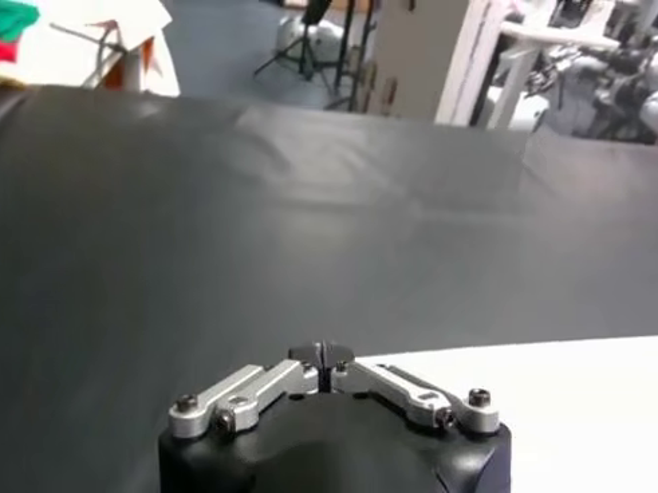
I need the actual distance from the pale T-shirt near (571,401) to point (280,340), not the on-screen one. Use cm. A rough figure will do.
approximately 16 cm
What's the range from the camera to the pale T-shirt near (571,401) in cm? A rough figure will do.
approximately 24 cm
How much distance separates the camera from point (255,448) in cm? A rough figure will do.
approximately 14 cm
I need to know which is nearer the camera, point (532,220) or point (186,249).
point (186,249)
